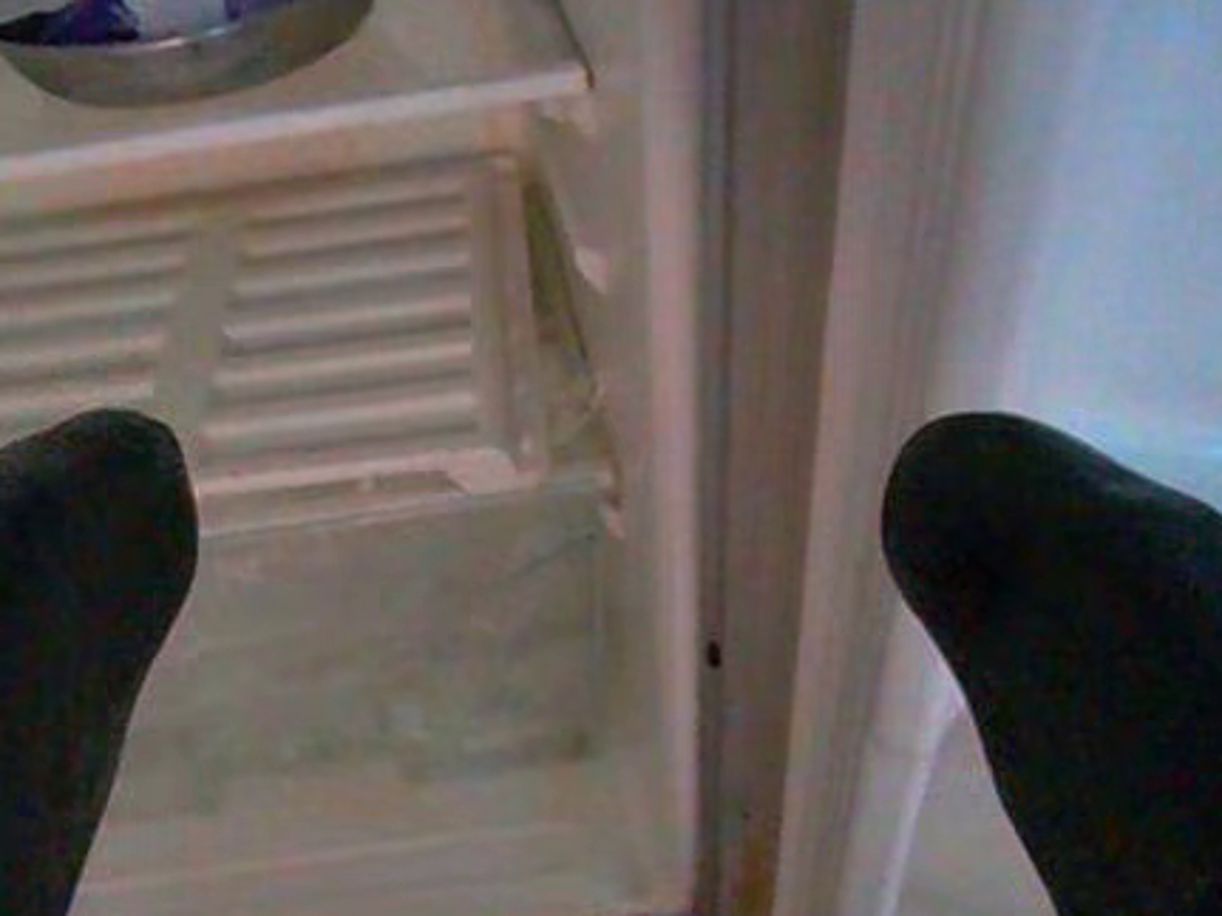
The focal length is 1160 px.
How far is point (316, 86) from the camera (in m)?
0.38
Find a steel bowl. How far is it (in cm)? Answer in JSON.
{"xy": [259, 46], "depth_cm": 38.0}
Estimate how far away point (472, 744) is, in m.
0.62
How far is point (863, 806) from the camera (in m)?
0.28
